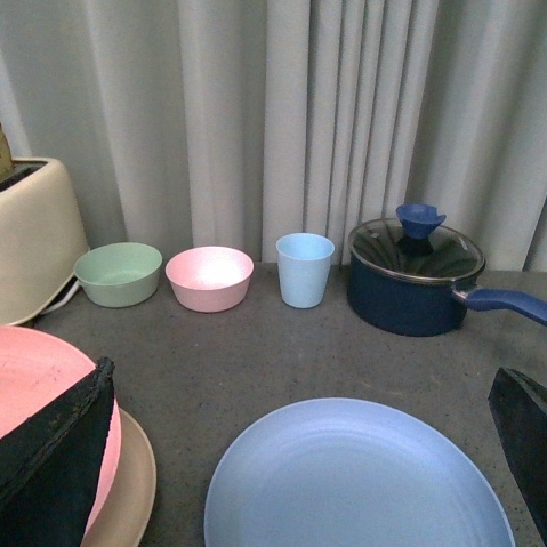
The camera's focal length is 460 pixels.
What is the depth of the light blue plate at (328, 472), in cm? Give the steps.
Real size ≈ 21.1 cm
Edges: (215, 472), (480, 472)
Size in pixels = 480 − 215 = 265 px
Depth = focal length × real size / size in pixels = 460 × 21.1 / 265 = 36.6 cm
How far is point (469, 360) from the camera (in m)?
0.518
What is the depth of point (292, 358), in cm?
51.7
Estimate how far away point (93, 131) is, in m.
0.641
